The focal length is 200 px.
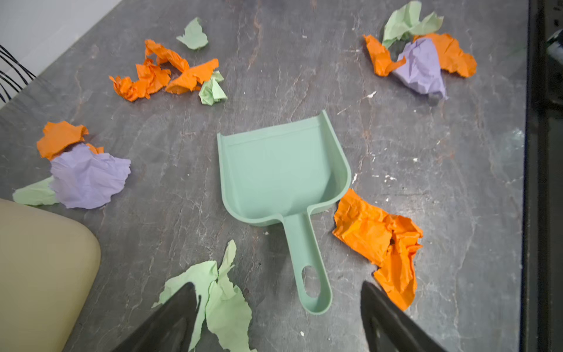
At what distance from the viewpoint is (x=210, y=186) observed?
9.56 inches

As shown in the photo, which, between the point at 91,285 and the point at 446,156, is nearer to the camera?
the point at 91,285

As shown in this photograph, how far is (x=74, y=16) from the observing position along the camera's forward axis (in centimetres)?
37.4

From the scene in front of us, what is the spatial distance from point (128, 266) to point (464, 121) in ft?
1.44

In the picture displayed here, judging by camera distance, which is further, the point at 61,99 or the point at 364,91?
the point at 61,99

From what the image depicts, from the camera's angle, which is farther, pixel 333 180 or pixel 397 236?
pixel 333 180

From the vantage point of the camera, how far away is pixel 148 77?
0.30m

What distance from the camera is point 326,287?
158 mm

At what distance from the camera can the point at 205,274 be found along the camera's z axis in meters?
0.20

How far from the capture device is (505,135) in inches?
9.62

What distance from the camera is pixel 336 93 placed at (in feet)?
0.93

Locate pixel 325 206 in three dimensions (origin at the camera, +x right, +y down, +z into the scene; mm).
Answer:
(46, 26, 198)

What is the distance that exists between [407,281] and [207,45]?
417mm

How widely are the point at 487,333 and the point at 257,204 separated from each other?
9.57 inches

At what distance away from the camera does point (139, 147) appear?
269 mm

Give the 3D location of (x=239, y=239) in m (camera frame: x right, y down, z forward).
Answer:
(-0.044, 0.063, 0.219)

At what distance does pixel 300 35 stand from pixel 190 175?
0.913 ft

